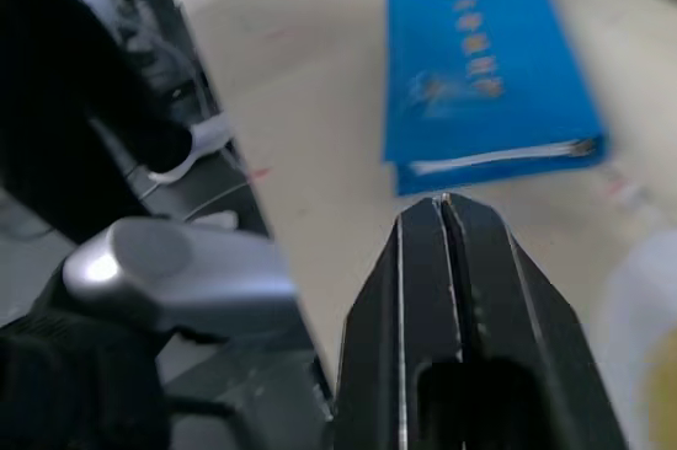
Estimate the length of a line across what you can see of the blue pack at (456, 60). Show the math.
True span ~ 7.6 cm
Endpoints: (390, 71), (566, 44)
Span in the image = sqrt((566 - 390)**2 + (71 - 44)**2) = 178 px
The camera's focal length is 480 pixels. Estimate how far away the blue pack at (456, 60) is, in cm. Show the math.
Depth = focal length * true span / span in the image = 480 * 7.6 / 178 = 20.5 cm
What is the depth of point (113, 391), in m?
0.260
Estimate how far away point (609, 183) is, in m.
0.177
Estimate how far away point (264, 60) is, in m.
0.278
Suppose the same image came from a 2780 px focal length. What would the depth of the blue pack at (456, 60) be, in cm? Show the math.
Depth = focal length * true span / span in the image = 2780 * 7.6 / 178 = 118.7 cm
